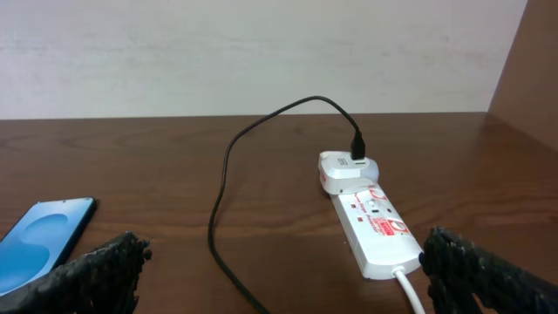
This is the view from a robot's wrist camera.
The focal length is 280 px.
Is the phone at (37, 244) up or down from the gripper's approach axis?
down
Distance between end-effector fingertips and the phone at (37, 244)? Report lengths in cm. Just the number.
32.3
